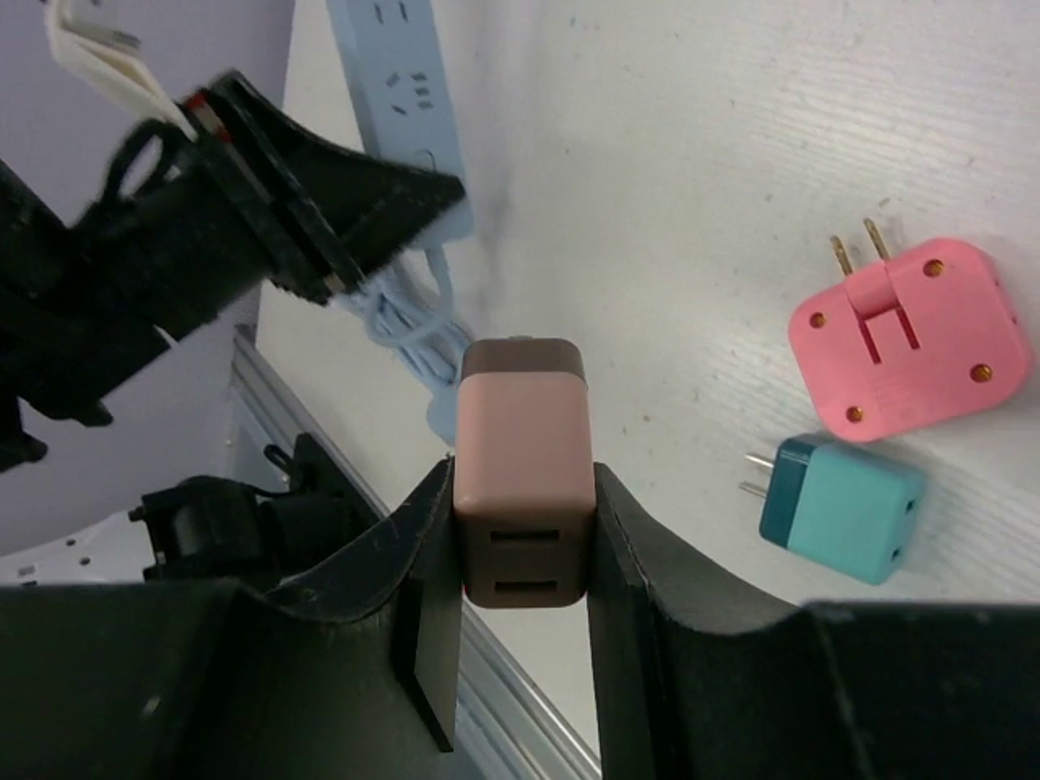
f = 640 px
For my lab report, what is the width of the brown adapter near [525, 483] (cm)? About 2.5 cm.
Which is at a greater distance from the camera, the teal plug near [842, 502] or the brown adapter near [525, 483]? The teal plug.
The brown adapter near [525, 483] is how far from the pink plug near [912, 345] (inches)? About 6.2 in.
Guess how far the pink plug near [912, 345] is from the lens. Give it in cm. About 20.6 cm.
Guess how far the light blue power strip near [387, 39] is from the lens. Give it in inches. About 11.6 in.
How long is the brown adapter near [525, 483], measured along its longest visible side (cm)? About 5.5 cm.
